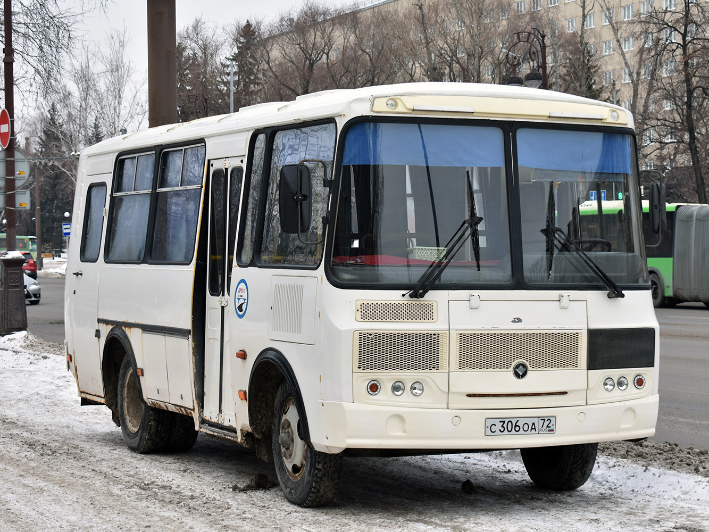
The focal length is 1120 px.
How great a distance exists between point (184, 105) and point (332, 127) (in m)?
53.9

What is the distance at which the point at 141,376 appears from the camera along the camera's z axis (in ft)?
31.5

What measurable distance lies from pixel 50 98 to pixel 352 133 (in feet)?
59.1

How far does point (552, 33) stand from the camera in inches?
2215

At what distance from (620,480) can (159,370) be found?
380 centimetres

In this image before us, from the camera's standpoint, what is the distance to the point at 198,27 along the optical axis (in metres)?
61.8

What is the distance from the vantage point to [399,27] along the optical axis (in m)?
54.0

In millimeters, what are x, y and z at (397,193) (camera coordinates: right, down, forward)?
(261, -442, 6846)

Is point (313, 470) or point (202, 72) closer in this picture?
point (313, 470)

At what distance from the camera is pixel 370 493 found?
24.9ft

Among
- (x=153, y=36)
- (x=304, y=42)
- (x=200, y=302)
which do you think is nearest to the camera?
(x=200, y=302)

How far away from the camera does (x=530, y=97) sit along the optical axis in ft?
23.6

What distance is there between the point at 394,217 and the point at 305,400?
1.27 m

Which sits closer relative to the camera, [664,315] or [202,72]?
[664,315]

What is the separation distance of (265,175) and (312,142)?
2.18ft

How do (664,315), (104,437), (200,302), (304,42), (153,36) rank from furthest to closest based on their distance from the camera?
(304,42)
(664,315)
(153,36)
(104,437)
(200,302)

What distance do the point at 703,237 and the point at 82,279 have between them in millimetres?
22659

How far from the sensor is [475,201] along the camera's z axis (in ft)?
22.9

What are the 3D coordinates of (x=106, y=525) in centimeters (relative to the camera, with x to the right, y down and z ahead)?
(-144, 151, 651)

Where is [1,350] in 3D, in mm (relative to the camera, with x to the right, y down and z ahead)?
(-6048, 1444, 19198)

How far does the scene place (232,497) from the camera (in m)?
7.43

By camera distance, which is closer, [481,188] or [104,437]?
[481,188]

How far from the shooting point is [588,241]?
7.22 m
